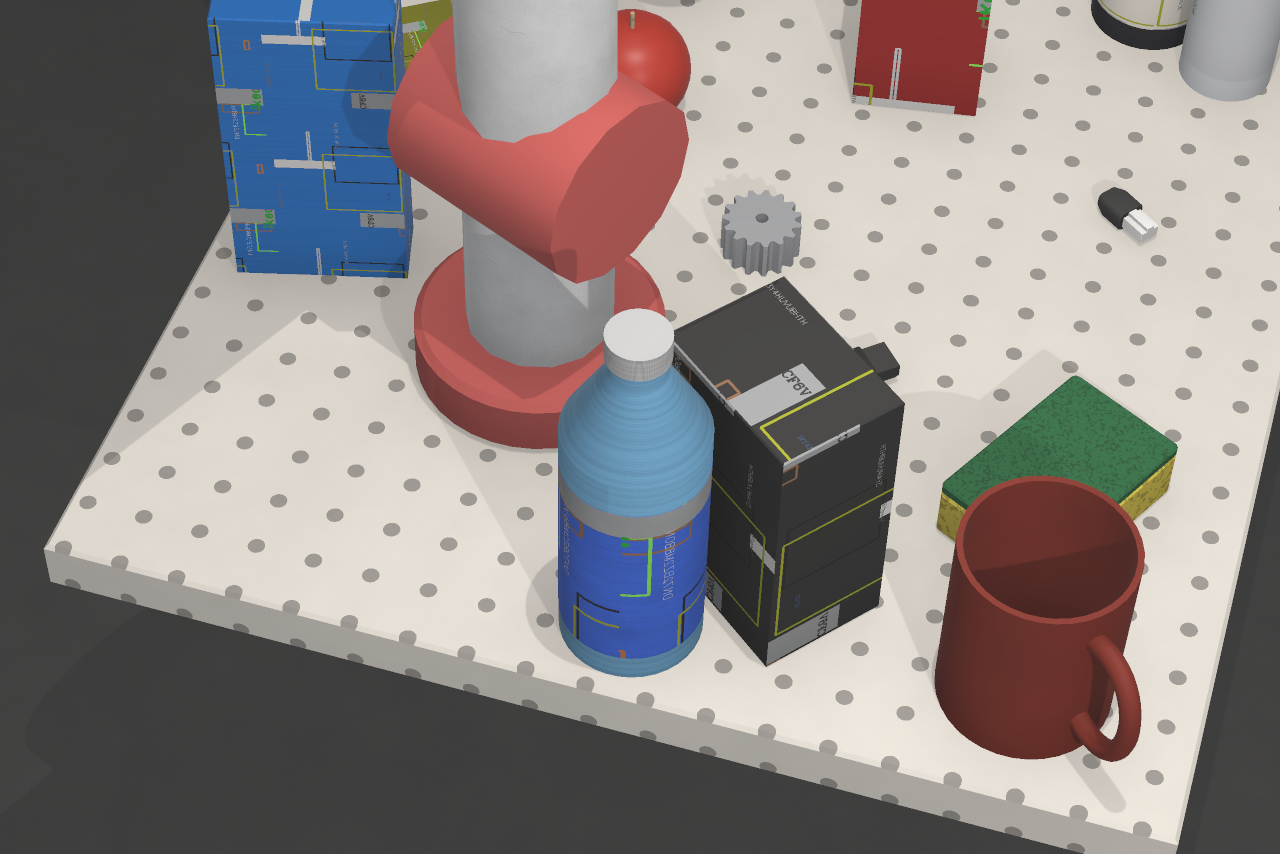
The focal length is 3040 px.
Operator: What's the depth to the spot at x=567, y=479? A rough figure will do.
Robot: The distance from the camera to the spot at x=567, y=479 is 133 centimetres.
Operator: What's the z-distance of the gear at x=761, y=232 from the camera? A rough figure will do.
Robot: The camera sees the gear at x=761, y=232 at a depth of 157 centimetres.
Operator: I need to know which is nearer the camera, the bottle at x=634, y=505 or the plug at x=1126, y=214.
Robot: Of the two, the bottle at x=634, y=505 and the plug at x=1126, y=214, the one nearest the camera is the bottle.
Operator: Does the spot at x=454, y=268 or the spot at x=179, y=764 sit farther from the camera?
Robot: Seen from the camera, of the spot at x=454, y=268 and the spot at x=179, y=764 the further one is the spot at x=179, y=764.
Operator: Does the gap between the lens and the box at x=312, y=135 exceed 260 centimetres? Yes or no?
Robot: No.
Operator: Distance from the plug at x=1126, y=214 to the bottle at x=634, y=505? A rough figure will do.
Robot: The distance from the bottle at x=634, y=505 to the plug at x=1126, y=214 is 41 centimetres.
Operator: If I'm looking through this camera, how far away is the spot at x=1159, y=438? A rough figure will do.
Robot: The spot at x=1159, y=438 lies at roughly 147 centimetres from the camera.
